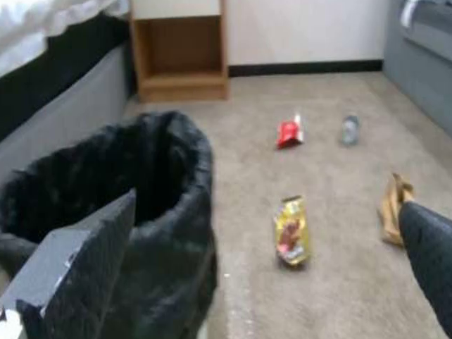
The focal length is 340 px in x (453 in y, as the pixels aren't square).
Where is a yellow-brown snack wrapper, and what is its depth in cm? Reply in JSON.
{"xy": [292, 230], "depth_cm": 79.2}
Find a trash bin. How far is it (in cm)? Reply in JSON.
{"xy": [160, 286], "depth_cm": 34.3}
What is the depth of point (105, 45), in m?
1.361
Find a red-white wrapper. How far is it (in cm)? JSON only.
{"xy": [288, 134], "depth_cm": 114.6}
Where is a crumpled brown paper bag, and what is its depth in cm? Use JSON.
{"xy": [389, 208], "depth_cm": 81.5}
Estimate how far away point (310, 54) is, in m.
1.798
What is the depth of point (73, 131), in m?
1.014
